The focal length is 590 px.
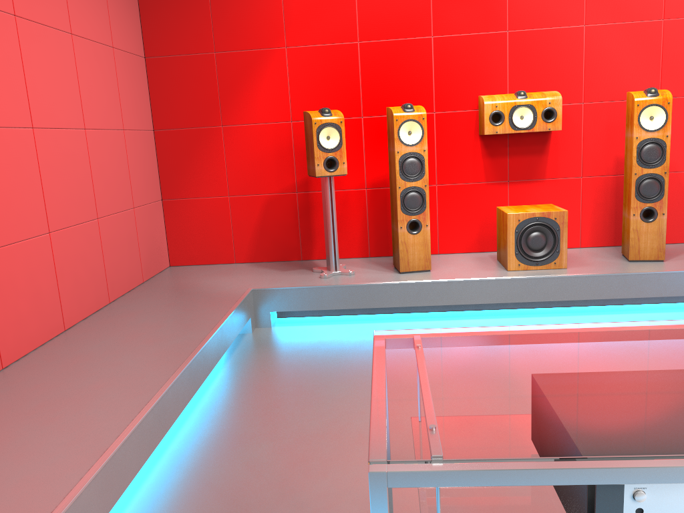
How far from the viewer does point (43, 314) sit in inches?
110

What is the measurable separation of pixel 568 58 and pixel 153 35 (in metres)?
2.83

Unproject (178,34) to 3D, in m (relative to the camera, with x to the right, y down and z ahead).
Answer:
(-1.14, -1.54, 4.10)

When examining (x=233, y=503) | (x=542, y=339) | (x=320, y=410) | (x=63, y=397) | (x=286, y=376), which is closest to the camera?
(x=542, y=339)

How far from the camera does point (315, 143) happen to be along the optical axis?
3618 millimetres

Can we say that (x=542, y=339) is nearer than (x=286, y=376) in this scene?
Yes

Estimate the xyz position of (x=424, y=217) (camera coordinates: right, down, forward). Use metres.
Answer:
(0.52, -0.24, 3.70)

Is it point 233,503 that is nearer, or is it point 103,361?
point 233,503

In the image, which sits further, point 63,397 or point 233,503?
point 63,397

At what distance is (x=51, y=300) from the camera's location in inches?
113

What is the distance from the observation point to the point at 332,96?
13.5 ft

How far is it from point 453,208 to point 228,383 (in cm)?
214

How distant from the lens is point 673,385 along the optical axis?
3.18 ft

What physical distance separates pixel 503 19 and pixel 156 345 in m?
3.03

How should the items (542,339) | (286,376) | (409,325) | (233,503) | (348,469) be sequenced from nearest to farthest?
(542,339)
(233,503)
(348,469)
(286,376)
(409,325)

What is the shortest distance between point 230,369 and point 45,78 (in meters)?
1.70

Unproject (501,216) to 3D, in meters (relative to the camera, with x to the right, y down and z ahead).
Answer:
(1.02, -0.25, 3.76)

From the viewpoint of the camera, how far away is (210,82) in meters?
4.15

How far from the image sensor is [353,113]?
4.13 m

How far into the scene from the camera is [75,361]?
2542 millimetres

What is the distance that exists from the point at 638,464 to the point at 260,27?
3.88 m

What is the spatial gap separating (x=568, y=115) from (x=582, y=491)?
3.62 m

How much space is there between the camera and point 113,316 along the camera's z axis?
3.19m
